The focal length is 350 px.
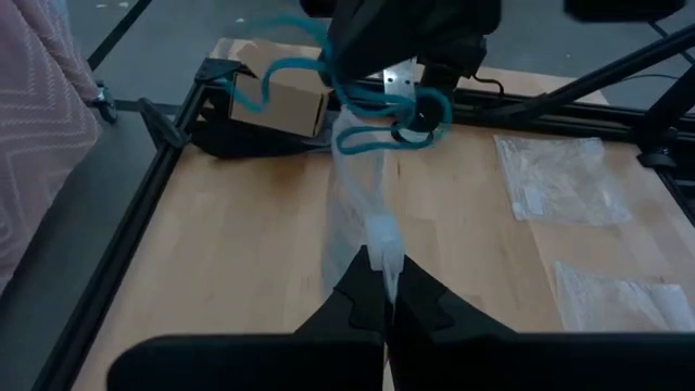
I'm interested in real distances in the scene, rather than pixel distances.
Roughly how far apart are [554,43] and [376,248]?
2.858 meters

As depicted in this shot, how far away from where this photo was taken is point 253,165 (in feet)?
1.554

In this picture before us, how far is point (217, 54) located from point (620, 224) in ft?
2.261

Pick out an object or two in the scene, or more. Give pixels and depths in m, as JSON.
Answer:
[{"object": "cardboard box", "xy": [283, 92], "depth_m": 0.401}]

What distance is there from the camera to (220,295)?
36.1 centimetres

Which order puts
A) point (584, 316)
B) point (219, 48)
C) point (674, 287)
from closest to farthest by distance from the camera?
point (584, 316) → point (674, 287) → point (219, 48)

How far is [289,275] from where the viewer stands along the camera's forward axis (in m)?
0.383

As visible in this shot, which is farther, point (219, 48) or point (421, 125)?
point (219, 48)

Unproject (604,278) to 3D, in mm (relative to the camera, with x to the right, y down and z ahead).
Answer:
(307, 97, 420)

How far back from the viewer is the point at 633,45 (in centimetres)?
249.2

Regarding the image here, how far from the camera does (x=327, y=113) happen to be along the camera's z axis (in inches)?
19.92

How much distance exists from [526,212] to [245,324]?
378 millimetres

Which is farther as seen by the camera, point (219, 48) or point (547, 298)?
point (219, 48)

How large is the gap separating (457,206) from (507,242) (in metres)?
0.076

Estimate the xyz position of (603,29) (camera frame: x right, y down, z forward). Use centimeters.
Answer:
(189.6, -126.2, 260.0)

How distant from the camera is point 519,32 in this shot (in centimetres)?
242.5

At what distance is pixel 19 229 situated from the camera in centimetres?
96.2

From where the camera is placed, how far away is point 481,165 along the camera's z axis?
52.1cm
